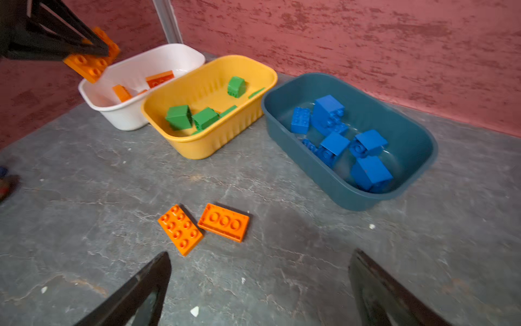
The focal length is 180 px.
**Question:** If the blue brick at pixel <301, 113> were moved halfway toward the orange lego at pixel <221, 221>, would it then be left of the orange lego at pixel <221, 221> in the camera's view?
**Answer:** no

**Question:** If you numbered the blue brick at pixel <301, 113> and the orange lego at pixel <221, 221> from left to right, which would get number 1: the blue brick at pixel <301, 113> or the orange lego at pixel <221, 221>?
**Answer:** the orange lego

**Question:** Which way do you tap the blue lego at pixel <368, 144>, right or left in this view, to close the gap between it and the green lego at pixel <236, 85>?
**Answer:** left

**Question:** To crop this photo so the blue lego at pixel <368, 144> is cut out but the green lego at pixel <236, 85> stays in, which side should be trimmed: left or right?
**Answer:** right

